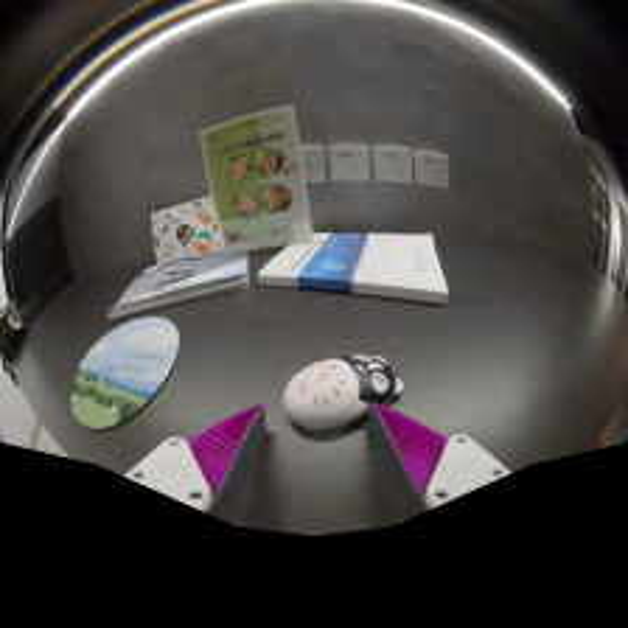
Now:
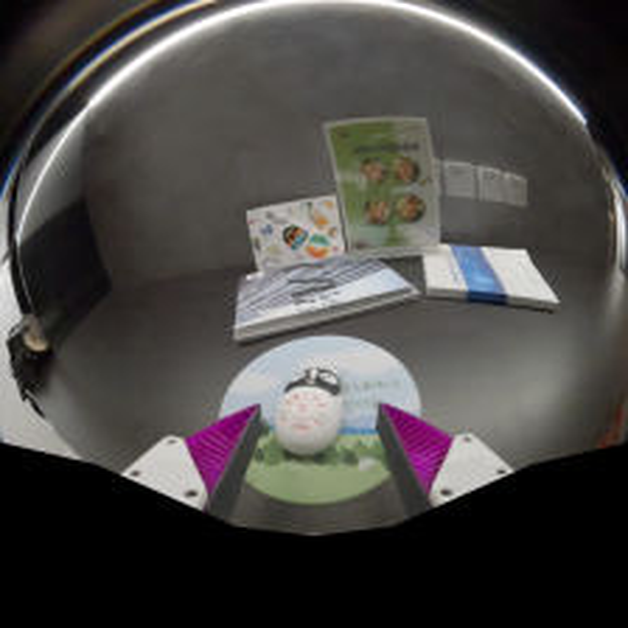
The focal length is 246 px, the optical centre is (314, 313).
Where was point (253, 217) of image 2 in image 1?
[156, 218]
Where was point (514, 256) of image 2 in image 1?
[411, 242]
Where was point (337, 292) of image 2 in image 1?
[187, 281]
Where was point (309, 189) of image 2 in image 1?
[201, 189]
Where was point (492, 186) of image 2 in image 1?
[394, 166]
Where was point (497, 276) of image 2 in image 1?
[358, 262]
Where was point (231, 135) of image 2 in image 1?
[147, 149]
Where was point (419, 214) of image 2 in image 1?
[285, 203]
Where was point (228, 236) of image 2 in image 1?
[145, 235]
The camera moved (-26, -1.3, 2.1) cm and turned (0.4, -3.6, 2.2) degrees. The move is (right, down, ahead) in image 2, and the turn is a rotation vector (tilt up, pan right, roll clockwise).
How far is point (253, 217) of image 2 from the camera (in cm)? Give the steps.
Same point in image 1: (156, 218)
Lens distortion: too large to triangulate
Estimated depth ~ 52.6 cm
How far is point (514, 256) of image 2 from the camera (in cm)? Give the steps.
Same point in image 1: (411, 242)
Lens distortion: too large to triangulate
Estimated depth ~ 42.5 cm
